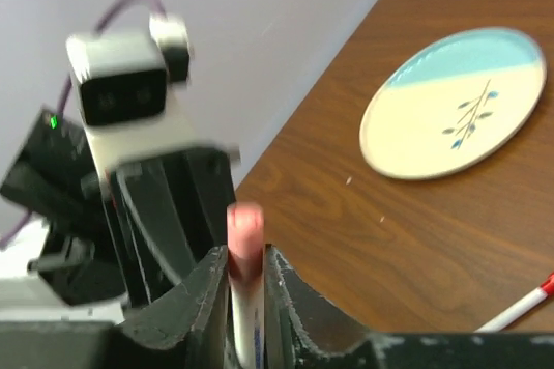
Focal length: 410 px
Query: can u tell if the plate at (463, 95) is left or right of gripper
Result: right
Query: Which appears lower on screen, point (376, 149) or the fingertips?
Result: the fingertips
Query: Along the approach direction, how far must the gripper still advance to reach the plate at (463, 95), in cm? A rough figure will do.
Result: 31
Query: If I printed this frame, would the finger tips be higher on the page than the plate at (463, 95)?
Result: no
